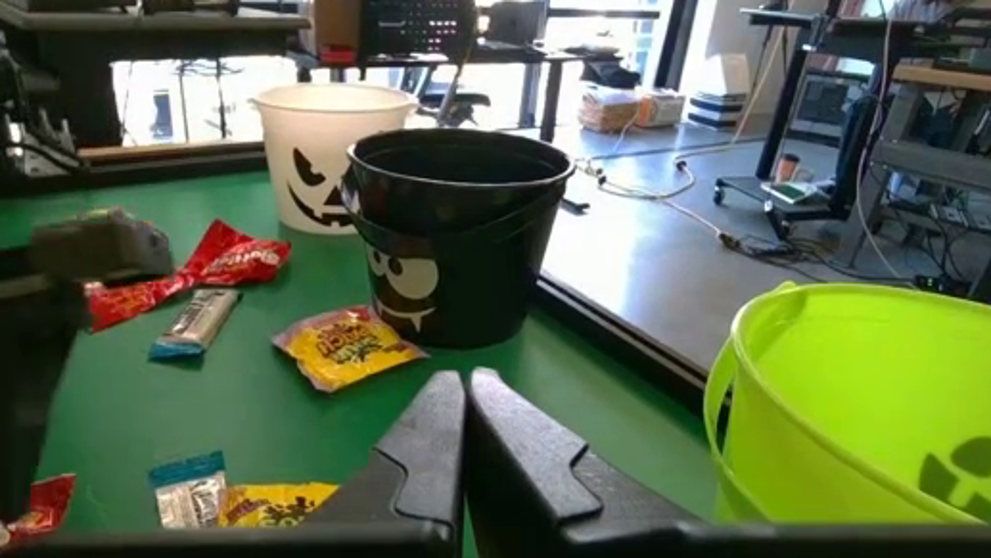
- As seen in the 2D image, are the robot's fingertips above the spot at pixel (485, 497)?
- yes
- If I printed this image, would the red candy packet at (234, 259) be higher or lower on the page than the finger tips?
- higher
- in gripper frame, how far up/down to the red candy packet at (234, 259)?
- 0.092 m down
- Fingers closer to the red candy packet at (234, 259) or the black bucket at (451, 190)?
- the black bucket
